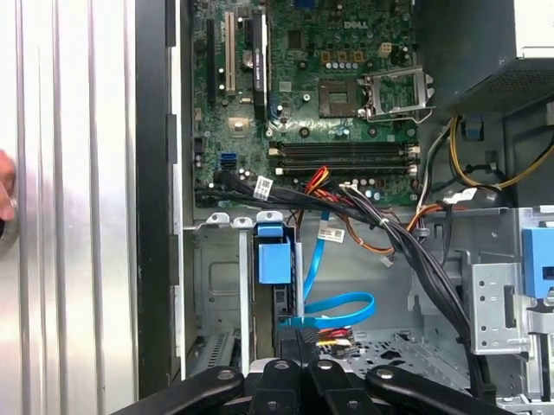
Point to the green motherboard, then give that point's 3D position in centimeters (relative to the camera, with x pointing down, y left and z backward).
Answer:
(320, 96), at (-12.5, -5.0, -37.4)

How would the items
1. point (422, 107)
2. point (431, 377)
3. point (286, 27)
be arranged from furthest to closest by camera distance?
point (286, 27)
point (422, 107)
point (431, 377)

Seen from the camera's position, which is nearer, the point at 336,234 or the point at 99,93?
the point at 336,234

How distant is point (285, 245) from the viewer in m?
0.229

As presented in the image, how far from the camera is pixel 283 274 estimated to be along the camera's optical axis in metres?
0.228

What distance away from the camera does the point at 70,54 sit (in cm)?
38.6

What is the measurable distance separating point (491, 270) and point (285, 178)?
0.679 ft

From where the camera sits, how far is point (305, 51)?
378 mm

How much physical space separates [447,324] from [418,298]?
0.126 feet

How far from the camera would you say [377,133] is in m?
0.377

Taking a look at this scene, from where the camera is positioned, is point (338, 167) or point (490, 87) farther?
point (338, 167)

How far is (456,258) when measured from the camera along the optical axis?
0.378 meters

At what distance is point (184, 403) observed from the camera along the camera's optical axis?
0.093 meters

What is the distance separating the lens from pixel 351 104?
37.5 centimetres

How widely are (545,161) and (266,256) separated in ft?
0.989

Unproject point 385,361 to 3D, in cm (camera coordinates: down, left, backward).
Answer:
(14.4, -10.6, -32.5)

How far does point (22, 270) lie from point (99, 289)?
87 mm

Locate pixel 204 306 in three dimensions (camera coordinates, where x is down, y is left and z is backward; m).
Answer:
(0.104, 0.077, -0.376)
